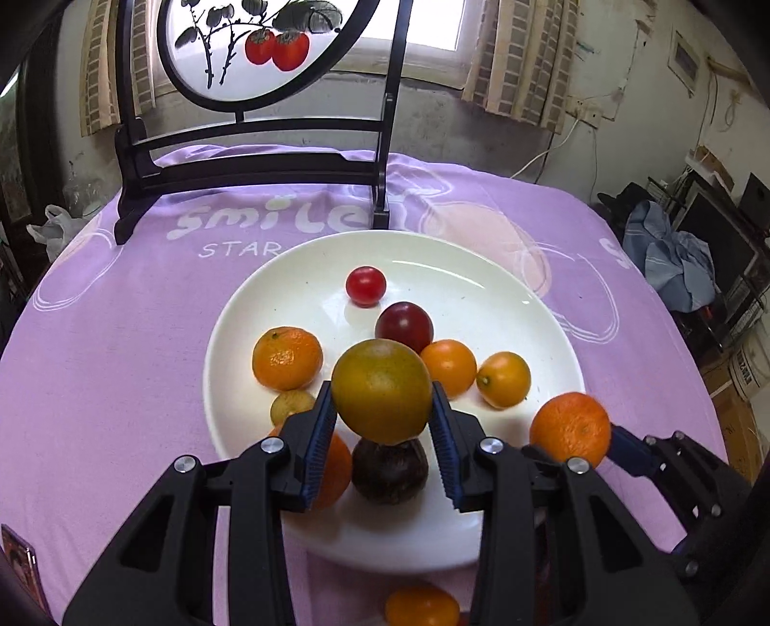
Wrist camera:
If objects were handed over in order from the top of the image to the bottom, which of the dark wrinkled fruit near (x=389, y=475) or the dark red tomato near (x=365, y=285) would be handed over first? the dark red tomato
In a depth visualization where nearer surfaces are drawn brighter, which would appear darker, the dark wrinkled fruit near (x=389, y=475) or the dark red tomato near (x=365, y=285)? the dark red tomato
